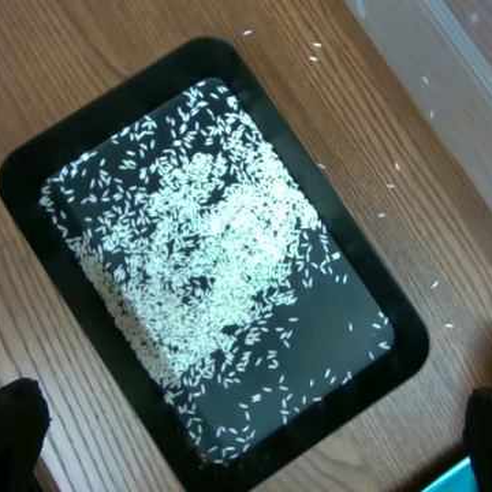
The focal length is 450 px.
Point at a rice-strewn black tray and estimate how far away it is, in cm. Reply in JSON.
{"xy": [339, 347], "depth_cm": 32.3}
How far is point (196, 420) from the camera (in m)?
0.32
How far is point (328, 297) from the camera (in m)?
0.33
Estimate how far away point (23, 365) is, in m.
0.32
